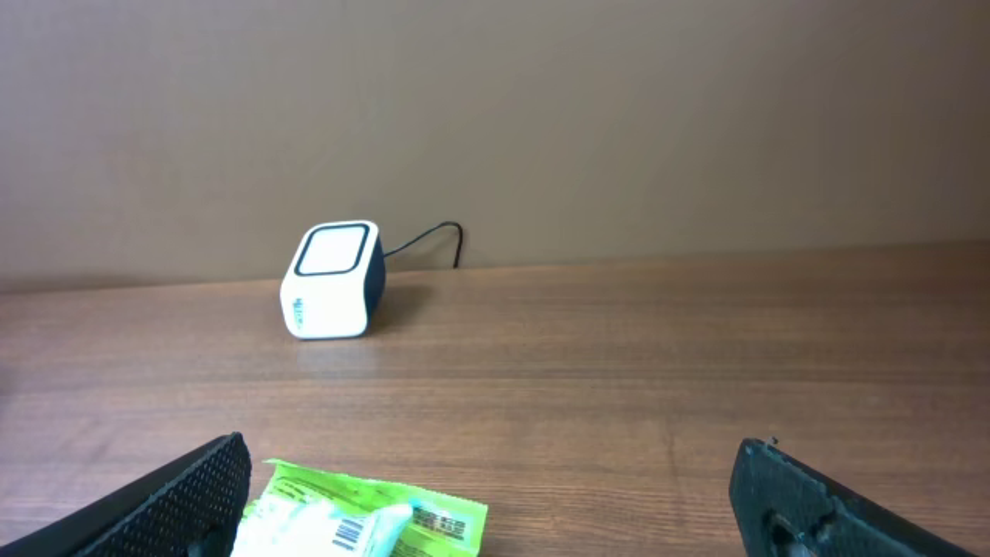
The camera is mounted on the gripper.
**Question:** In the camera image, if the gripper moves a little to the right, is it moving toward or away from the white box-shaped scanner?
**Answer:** Away from.

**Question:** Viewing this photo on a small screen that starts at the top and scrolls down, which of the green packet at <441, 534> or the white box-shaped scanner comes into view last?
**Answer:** The green packet.

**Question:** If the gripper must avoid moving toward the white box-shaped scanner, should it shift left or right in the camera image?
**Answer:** Right.

